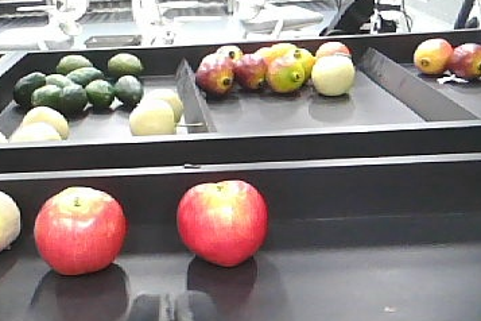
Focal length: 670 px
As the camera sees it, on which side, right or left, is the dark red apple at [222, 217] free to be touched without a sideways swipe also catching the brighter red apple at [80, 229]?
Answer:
Right.
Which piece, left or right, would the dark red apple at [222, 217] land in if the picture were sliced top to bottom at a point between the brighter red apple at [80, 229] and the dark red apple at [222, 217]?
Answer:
Right.
